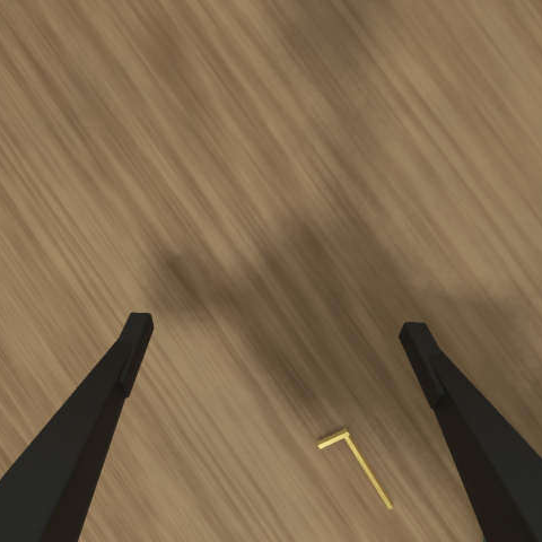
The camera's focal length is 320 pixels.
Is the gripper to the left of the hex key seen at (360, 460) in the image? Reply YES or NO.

YES

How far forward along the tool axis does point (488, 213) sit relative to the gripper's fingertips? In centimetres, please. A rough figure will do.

4 cm

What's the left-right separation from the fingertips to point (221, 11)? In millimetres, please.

Left by 28 mm

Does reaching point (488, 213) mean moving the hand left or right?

Right

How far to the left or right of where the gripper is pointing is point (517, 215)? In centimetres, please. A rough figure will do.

Right by 11 cm

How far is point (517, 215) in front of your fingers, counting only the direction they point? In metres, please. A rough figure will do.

0.04 m

